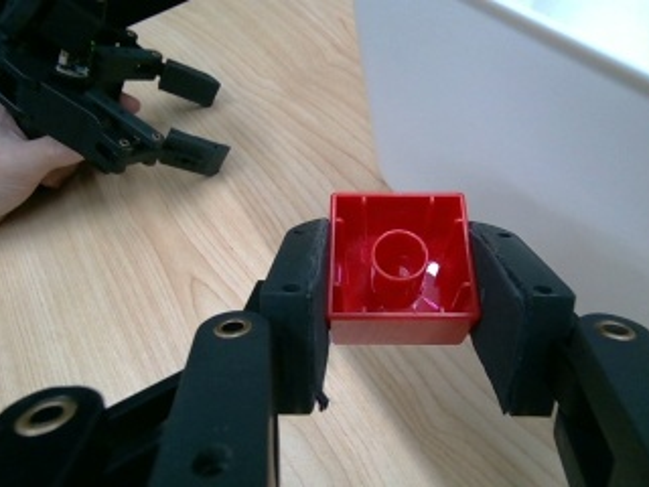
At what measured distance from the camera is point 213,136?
334 millimetres

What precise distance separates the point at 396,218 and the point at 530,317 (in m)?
0.049

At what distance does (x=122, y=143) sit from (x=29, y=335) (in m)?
0.120

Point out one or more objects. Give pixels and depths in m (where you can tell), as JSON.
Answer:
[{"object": "white bin", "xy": [583, 161], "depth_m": 0.112}, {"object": "red block", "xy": [400, 266]}]

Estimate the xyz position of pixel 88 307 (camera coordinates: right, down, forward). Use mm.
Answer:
(-134, 37, 263)

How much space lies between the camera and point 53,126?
25.7cm

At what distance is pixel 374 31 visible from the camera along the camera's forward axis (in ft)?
0.567

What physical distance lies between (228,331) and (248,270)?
0.186 meters

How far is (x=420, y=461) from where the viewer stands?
7.18 inches

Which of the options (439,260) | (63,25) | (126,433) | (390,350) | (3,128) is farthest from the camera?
(3,128)

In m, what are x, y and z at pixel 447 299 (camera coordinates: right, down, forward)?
(0.030, 0.014, 0.105)

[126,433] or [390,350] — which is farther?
[390,350]

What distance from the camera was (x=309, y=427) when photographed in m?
0.200

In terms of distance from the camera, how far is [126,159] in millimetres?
256

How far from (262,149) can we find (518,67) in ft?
0.739

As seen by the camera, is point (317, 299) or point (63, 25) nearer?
point (317, 299)

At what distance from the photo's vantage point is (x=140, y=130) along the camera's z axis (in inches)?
10.41

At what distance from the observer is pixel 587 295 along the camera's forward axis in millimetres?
146
